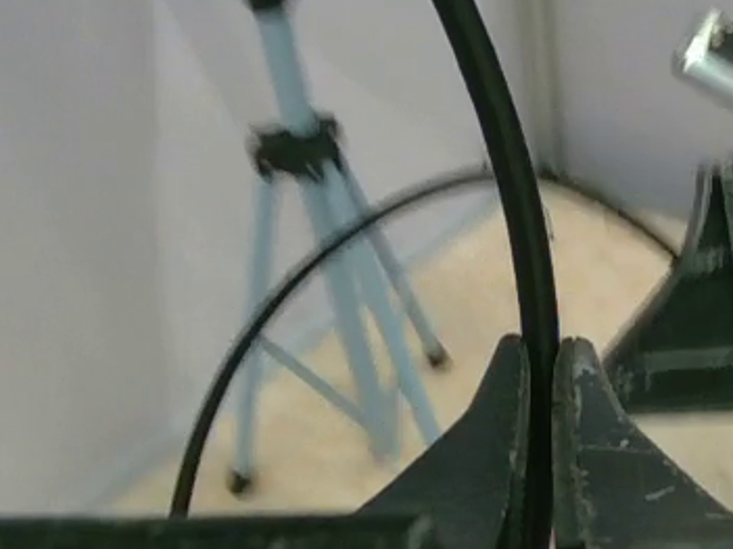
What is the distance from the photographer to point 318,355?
88.3cm

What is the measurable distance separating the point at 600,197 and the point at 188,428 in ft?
1.627

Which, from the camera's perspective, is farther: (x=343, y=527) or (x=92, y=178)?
(x=92, y=178)

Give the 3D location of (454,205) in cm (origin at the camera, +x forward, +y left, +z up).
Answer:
(102.4, -10.2, 7.8)

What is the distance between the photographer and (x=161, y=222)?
790 mm

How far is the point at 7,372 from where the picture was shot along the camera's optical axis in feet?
2.433

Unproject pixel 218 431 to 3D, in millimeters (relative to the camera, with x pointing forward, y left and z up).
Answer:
(833, 124, -136)

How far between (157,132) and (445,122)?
341mm

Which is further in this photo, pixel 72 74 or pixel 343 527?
pixel 72 74

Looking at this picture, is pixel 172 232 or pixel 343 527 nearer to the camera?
pixel 343 527

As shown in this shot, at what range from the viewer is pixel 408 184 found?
38.38 inches

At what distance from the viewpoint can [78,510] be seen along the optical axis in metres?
0.801

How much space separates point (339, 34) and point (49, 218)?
0.301m

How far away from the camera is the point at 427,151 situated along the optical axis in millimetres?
981

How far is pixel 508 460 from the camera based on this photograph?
0.093 m

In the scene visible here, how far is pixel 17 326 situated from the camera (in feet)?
2.417

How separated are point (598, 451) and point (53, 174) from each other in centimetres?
67.6
